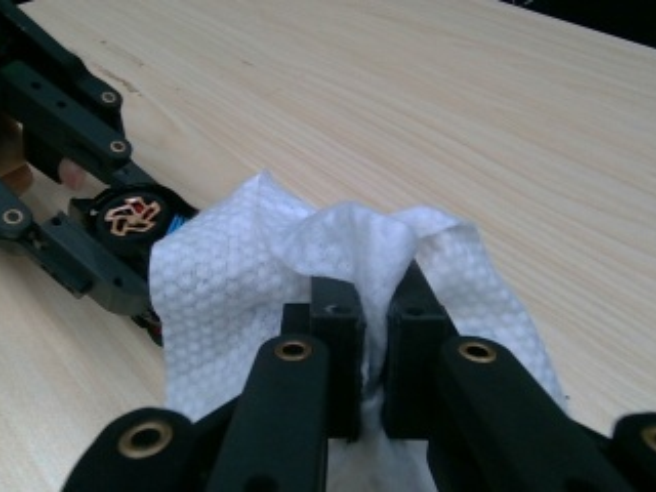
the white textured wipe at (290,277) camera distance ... 9.8 centimetres
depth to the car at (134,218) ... 14.3 centimetres
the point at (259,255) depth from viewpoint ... 10.0 centimetres
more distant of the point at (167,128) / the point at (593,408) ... the point at (167,128)
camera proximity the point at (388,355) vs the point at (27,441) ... the point at (388,355)
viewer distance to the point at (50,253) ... 13.7 centimetres
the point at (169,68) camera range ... 32.4 centimetres
